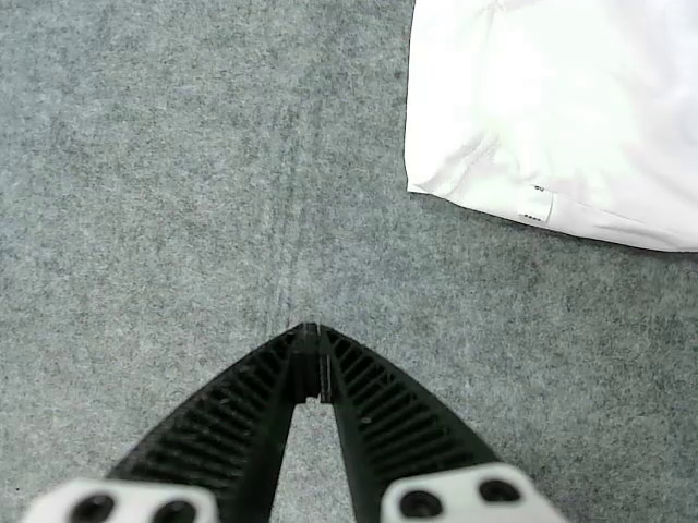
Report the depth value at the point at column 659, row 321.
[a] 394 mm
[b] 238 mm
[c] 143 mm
[b]
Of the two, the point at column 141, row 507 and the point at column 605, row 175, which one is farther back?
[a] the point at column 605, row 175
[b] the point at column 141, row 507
[a]
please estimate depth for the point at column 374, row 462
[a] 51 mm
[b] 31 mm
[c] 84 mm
[c]
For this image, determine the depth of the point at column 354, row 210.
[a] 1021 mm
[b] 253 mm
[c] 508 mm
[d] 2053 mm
[b]
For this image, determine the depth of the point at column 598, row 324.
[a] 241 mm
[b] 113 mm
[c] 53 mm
[a]
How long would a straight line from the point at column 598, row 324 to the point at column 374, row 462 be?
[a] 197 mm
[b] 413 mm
[a]
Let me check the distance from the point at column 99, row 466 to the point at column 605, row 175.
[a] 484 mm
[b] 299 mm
[b]
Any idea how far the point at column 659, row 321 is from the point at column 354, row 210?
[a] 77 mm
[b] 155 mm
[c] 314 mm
[b]
